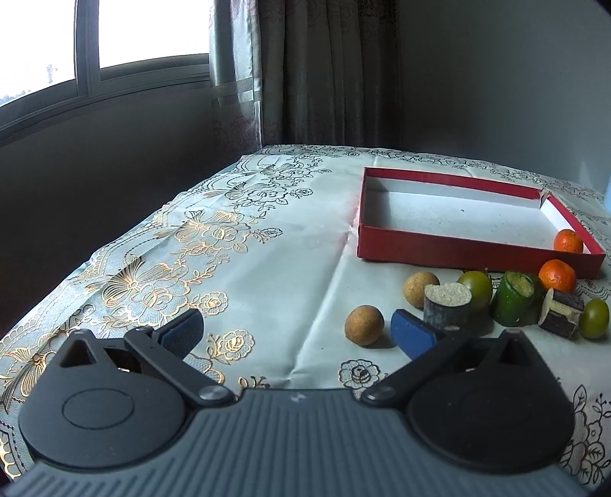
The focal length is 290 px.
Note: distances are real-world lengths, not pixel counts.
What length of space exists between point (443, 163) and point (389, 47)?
2.999 ft

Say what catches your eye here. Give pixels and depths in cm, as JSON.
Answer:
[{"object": "shallow red box", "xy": [474, 252], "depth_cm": 22.3}, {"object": "grey cut cylinder", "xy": [448, 306], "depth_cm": 16.1}, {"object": "green cut cylinder", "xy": [516, 298], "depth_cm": 16.1}]

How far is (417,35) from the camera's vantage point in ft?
3.230

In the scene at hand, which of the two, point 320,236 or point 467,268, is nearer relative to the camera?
point 467,268

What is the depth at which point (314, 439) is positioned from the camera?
0.046 m

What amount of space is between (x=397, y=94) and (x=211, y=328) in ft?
4.500

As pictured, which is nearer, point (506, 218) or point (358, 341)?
point (358, 341)

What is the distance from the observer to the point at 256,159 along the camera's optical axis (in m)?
0.592

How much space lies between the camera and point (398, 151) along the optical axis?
2.080 feet

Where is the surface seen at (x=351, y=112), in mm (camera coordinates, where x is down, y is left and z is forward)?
(-471, -194, 948)

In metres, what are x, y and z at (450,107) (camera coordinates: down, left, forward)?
(-0.614, -0.695, 1.056)

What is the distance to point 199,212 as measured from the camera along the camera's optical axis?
1.205 ft

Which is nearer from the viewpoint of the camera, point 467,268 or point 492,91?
point 467,268

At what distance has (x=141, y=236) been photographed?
32.7 cm

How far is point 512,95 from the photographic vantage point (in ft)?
2.733

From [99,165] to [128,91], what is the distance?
21.3 cm

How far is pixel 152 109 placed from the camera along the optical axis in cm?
64.9

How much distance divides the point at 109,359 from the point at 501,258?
28.9 cm
